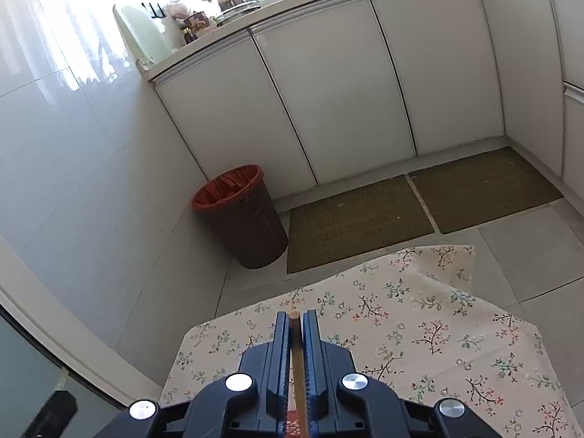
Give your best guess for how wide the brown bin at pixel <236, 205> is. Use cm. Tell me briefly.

In reality, the brown bin at pixel <236, 205> is 21.3 cm wide.

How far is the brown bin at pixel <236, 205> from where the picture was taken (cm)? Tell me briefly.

The z-distance from the camera to the brown bin at pixel <236, 205> is 91.6 cm.

